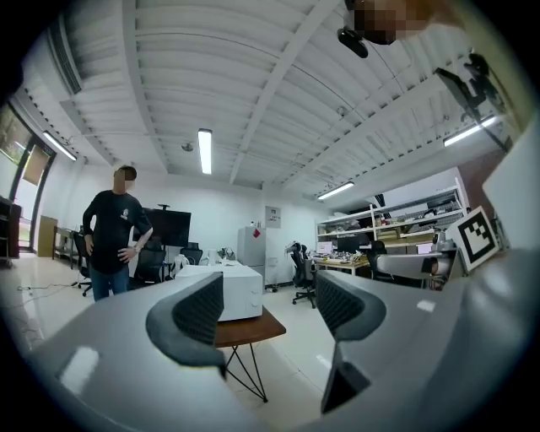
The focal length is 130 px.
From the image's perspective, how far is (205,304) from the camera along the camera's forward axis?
0.06m

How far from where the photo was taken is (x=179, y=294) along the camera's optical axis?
0.05m

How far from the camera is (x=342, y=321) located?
0.170 feet

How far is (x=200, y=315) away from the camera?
5.4 cm

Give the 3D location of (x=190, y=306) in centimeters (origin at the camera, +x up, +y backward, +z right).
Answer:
(-4.7, -4.8, -4.0)

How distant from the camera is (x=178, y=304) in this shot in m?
0.04

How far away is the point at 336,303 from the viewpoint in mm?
61

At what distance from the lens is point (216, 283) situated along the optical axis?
0.07 m

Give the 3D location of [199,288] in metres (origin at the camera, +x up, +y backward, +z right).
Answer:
(-0.042, -0.058, -0.039)

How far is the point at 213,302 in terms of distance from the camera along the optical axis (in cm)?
6.8

